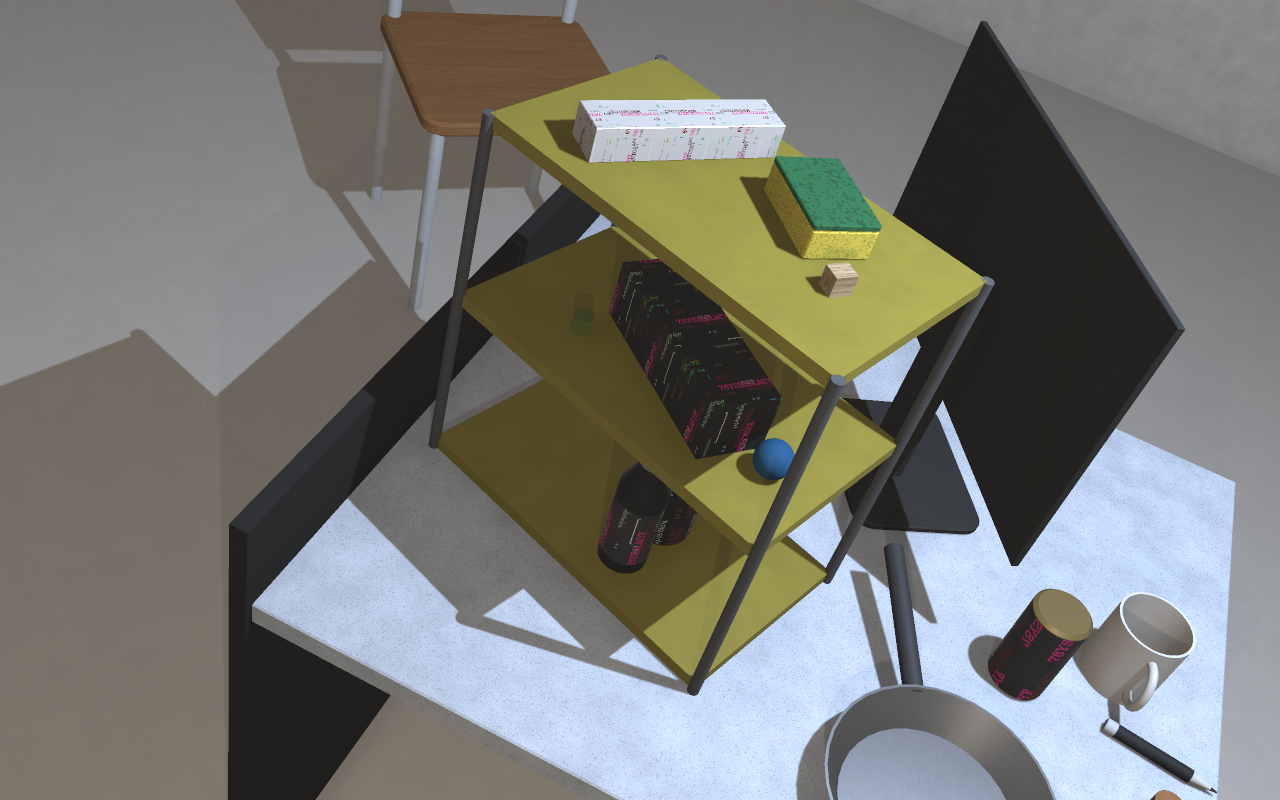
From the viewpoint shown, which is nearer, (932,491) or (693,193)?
(693,193)

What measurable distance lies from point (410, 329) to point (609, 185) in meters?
1.53

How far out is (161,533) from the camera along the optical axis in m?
2.04

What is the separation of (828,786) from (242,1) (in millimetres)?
2867

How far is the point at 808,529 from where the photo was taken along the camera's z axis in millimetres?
1456

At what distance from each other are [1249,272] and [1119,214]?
0.39 metres

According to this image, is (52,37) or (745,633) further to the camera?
(52,37)

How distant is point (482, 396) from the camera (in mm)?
1489

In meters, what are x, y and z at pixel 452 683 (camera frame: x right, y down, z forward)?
(-0.183, 0.276, 1.198)

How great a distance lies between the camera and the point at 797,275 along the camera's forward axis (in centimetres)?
104.5

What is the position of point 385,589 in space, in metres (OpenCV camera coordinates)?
(-0.261, 0.194, 1.258)

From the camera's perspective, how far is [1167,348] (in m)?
1.08

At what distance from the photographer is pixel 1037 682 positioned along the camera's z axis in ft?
4.32

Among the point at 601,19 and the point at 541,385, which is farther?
the point at 601,19

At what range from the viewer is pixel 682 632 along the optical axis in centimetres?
128.7

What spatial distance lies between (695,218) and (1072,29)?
3402mm

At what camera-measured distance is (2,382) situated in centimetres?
219.3
